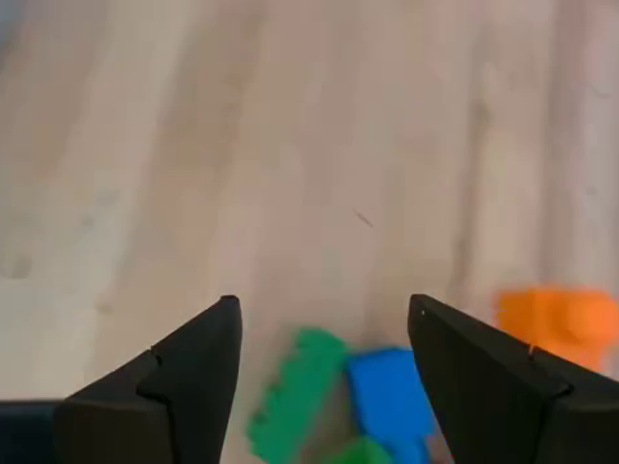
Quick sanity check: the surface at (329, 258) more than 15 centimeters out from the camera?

yep

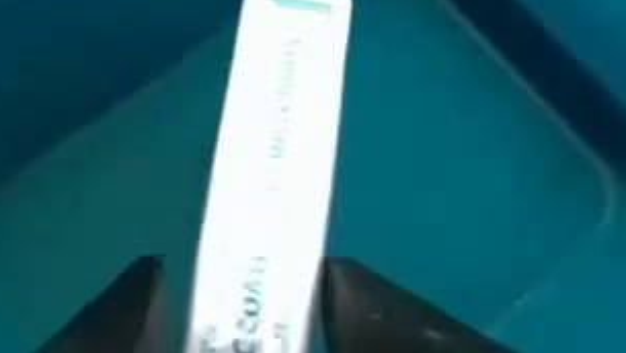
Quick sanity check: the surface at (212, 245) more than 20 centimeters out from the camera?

nope

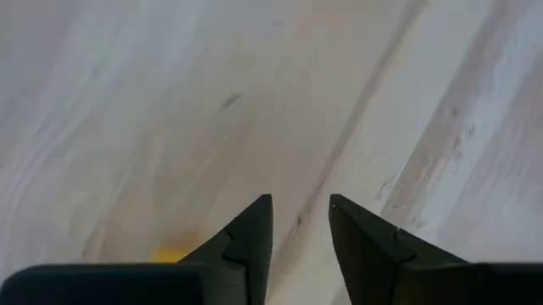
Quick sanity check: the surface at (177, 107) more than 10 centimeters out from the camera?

yep

